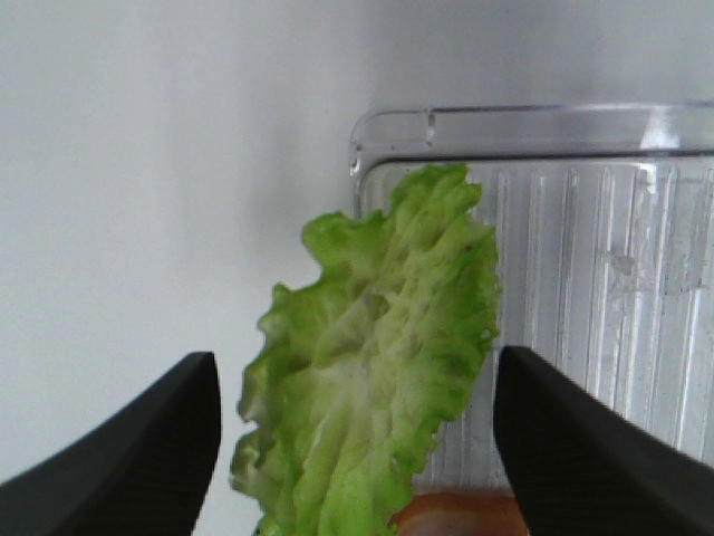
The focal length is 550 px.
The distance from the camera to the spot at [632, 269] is 193 mm.
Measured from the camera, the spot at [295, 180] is 188 mm away.
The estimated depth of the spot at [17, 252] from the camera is 194 mm.
